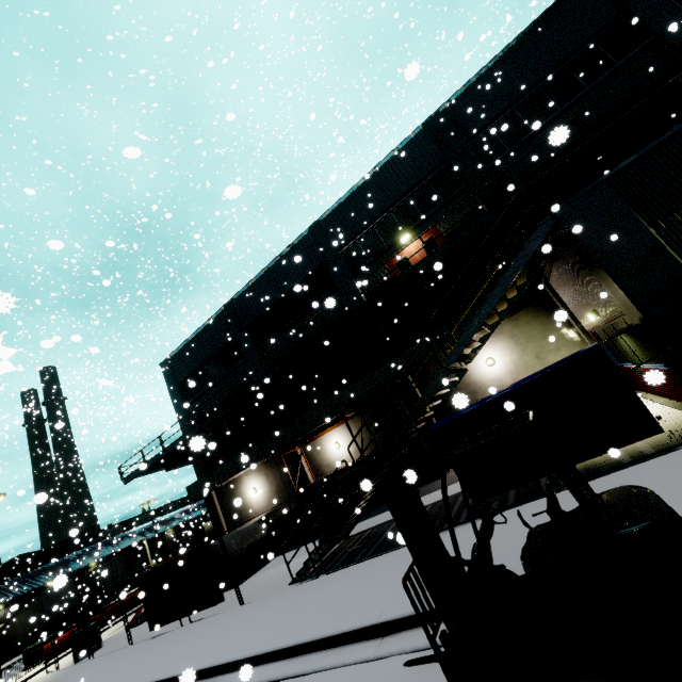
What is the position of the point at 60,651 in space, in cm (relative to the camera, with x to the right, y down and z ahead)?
(-1649, 1825, 2003)

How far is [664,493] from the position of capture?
4.80m

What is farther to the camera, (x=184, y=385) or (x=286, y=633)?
(x=184, y=385)

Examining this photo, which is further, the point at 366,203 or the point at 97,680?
the point at 366,203

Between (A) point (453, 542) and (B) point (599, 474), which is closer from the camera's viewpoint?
(A) point (453, 542)

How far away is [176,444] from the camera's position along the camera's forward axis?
2041 cm

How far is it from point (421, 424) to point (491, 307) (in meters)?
4.74

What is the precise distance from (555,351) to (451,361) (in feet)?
27.2

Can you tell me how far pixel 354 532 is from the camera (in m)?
13.1

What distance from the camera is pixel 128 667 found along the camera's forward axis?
10.1 m

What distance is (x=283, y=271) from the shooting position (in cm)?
2123

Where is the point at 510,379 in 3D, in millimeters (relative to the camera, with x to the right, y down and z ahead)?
(7383, 1690, 14812)

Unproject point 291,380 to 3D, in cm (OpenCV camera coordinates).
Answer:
(-294, 237, 2023)

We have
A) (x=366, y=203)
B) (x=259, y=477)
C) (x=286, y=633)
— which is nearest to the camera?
(x=286, y=633)

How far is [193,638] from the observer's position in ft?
31.3

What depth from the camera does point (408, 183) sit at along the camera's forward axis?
57.5 ft

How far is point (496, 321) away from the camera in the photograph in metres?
10.6

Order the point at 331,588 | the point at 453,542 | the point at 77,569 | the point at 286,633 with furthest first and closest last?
the point at 77,569 > the point at 331,588 > the point at 286,633 > the point at 453,542

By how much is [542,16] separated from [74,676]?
32530mm

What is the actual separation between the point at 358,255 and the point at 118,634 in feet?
77.1

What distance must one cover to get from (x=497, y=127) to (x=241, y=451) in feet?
74.8

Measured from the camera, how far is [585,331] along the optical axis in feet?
44.1

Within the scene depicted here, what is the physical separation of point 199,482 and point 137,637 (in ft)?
27.4
